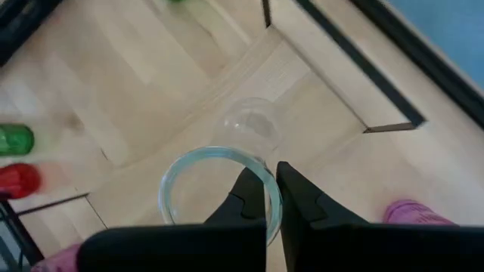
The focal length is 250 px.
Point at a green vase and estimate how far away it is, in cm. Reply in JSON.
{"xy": [16, 132], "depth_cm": 45.3}
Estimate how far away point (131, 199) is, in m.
0.388
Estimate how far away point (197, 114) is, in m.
0.370
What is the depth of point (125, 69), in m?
0.441
